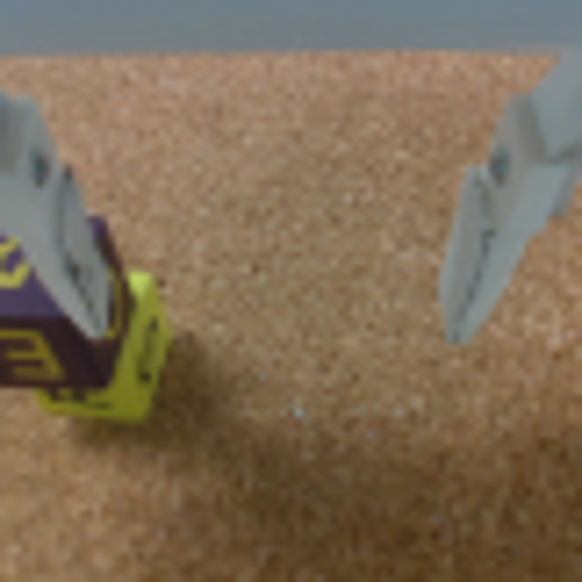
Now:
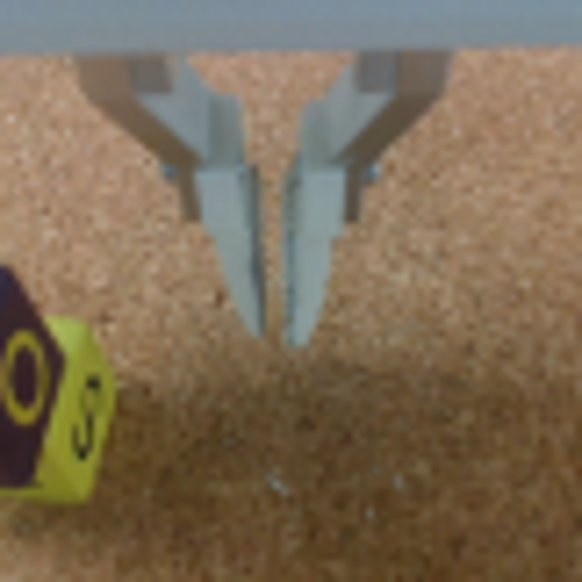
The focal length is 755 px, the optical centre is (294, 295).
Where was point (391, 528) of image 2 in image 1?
[389, 446]
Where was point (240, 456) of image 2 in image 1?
[268, 390]
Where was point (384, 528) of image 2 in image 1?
[384, 445]
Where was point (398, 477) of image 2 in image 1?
[397, 408]
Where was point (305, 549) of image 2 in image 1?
[319, 460]
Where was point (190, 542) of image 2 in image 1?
[226, 452]
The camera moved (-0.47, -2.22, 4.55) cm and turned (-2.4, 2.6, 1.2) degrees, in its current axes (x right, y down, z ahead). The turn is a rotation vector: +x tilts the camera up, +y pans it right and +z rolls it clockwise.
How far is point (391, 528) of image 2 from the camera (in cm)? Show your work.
In image 1: (389, 446)
Lens distortion: small
With the camera's turn undone = (389, 446) rotated by (2.4, -2.6, -1.2) degrees = (357, 411)
Shift in y = 411 - 528 = -117 px
Pixels from centre = 411 - 295 = 116 px
Depth = (focal length · move down - pixels from centre · move ahead) / shift = (755 · (-2.22) - 116 · 4.55) / (-117) = (-1676.1 - 527.8) / (-117) = -2203.9 / (-117) = 18.8 cm
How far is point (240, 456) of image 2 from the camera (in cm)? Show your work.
In image 1: (268, 390)
Lens distortion: small
With the camera's turn undone = (268, 390) rotated by (2.4, -2.6, -1.2) degrees = (235, 359)
Shift in y = 359 - 456 = -97 px
Pixels from centre = 359 - 295 = 64 px
Depth = (focal length · move down - pixels from centre · move ahead) / shift = (755 · (-2.22) - 64 · 4.55) / (-97) = (-1676.1 - 291.2) / (-97) = -1967.3 / (-97) = 20.3 cm
